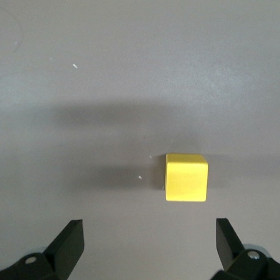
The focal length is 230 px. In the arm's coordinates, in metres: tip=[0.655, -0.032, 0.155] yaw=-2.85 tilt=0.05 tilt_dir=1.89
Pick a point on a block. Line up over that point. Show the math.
Block: pixel (186, 178)
Going straight down, the gripper lands at: (155, 165)
Error right in the picture ≈ 0.039 m
Error up in the picture ≈ -0.003 m
Picture right, in the arm's axes = (cos(yaw), sin(yaw)) = (cos(-2.85), sin(-2.85)) = (-0.958, -0.287)
Picture up, in the arm's axes = (-sin(yaw), cos(yaw)) = (0.287, -0.958)
Move = error right × picture right + error up × picture up = 0.039 × (-0.958, -0.287) + (-0.003) × (0.287, -0.958) = (-0.038, -0.008) m
Goal = tip + move = (0.655, -0.032) + (-0.038, -0.008) = (0.617, -0.040) m
Distance to move = √((-0.038)² + (-0.008)²) = 0.039 m
Lined up to begin with (within 0.02 m)? 0.039 ≥ 0.02, so no
